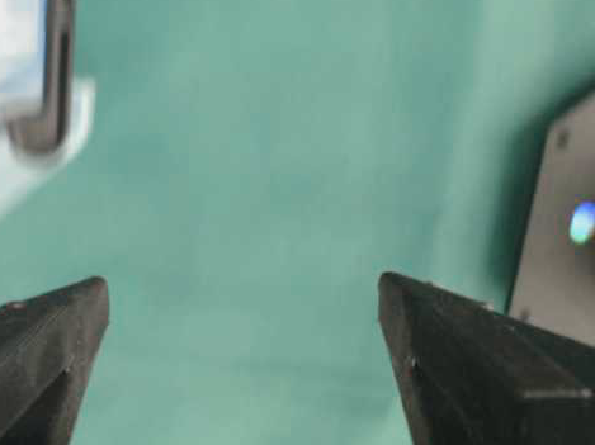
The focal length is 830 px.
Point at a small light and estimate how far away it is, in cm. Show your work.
Position in the image: (593, 222)
Edges: (579, 243), (587, 202)
Apparent span = sqrt((587 - 579)**2 + (243 - 202)**2) = 42 px
Actual span ~ 1.8 cm
Distance from the camera = focal length * actual span / apparent span = 830 * 1.8 / 42 = 35.6 cm
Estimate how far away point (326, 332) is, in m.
0.397
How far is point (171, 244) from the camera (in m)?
0.387
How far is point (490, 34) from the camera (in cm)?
35.6
